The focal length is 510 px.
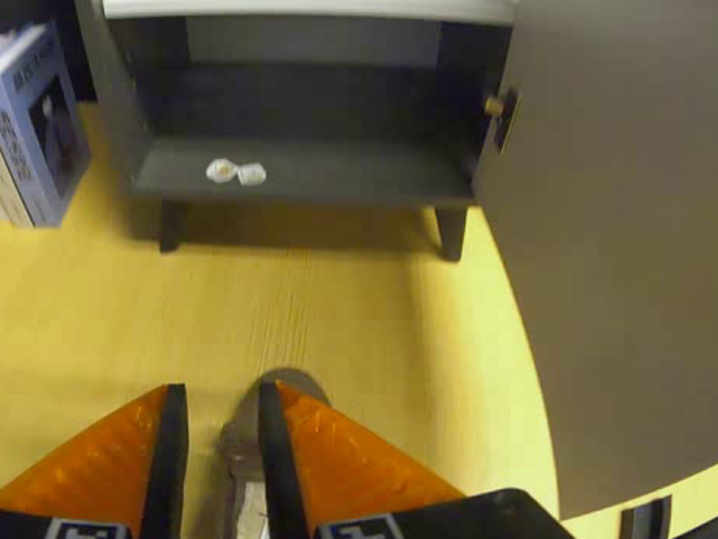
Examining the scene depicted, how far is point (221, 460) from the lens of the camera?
392 mm

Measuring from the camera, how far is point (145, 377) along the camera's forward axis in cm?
43.4

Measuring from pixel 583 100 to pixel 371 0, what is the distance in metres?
0.17

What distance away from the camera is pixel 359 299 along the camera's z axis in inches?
20.76

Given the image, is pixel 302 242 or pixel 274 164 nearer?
pixel 274 164

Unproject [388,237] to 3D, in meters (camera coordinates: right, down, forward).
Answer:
(0.035, -0.041, 0.591)

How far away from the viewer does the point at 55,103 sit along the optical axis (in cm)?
49.9

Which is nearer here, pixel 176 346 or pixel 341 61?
pixel 176 346

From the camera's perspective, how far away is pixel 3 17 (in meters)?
0.56

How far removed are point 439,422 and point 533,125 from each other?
0.29 m

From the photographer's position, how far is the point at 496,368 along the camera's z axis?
19.12 inches

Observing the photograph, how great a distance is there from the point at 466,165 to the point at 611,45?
0.864ft

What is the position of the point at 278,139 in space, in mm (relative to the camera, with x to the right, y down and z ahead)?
(-81, -153, 504)

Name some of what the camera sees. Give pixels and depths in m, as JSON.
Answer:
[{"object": "light wooden tabletop", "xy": [25, 327], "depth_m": 0.443}]

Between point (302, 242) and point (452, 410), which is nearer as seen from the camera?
point (452, 410)

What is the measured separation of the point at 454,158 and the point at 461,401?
272 millimetres

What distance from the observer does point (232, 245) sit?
0.56 meters

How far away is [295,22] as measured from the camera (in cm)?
58.5
